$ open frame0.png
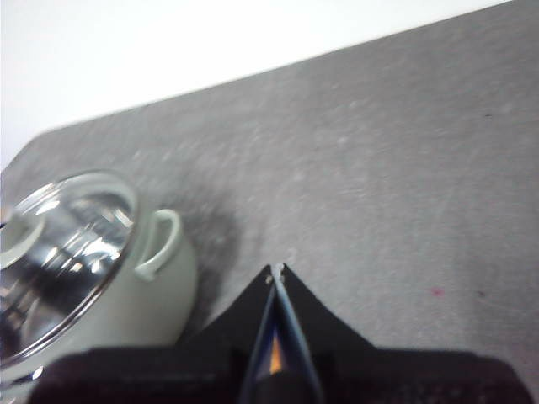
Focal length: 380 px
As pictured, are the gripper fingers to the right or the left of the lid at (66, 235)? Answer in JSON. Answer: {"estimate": "right"}
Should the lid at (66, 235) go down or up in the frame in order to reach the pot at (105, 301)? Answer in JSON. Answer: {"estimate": "down"}
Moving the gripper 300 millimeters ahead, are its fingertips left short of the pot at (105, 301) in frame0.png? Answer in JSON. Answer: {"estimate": false}
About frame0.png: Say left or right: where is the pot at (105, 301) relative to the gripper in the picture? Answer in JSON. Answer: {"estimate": "left"}
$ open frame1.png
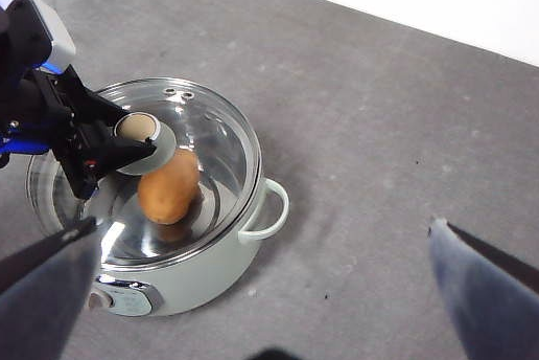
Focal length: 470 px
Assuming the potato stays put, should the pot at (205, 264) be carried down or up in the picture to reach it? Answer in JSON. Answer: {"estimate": "up"}
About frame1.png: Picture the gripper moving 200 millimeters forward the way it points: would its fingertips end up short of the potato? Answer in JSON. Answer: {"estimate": true}
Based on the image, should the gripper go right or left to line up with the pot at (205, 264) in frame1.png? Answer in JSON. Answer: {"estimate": "left"}
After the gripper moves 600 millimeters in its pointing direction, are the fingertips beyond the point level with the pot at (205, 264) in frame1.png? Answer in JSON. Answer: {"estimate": true}
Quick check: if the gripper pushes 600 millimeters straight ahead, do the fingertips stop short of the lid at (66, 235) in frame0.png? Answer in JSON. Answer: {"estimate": false}
